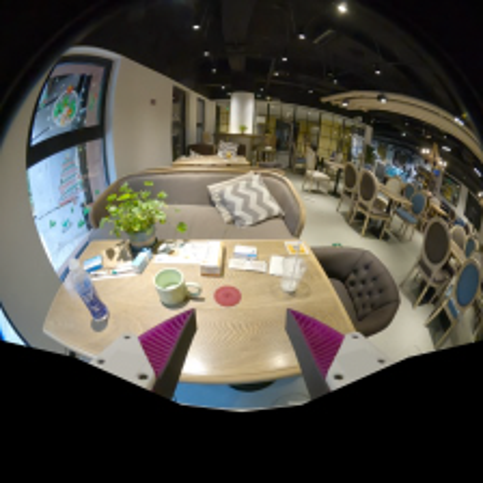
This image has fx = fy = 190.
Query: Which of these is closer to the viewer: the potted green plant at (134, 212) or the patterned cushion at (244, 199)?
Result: The potted green plant.
